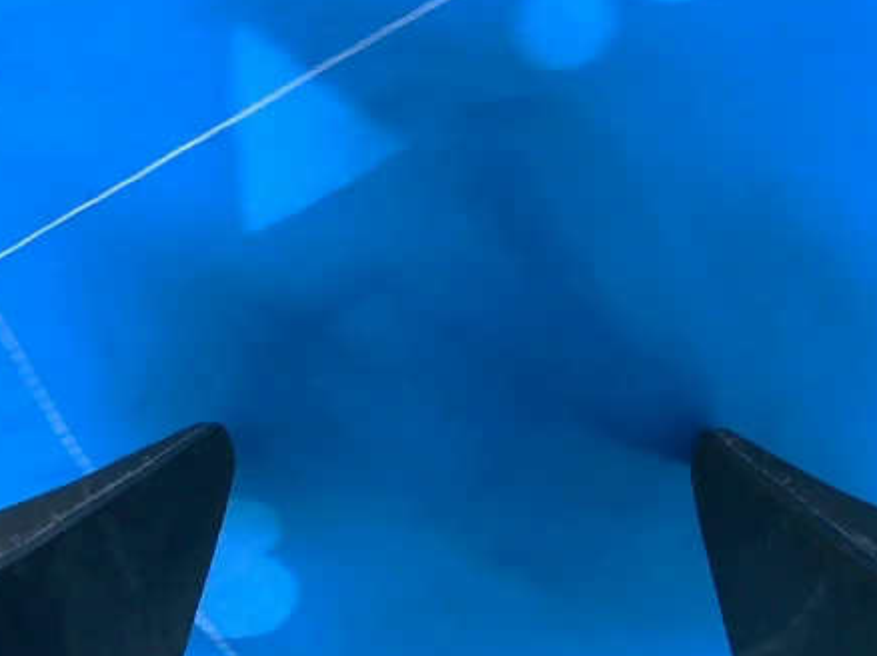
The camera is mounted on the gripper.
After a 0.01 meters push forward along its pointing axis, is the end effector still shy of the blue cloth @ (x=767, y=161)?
Yes
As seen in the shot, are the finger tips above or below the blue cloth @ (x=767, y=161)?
Below
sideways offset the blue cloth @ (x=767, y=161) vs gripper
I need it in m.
right: 0.054
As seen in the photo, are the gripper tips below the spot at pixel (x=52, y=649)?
No
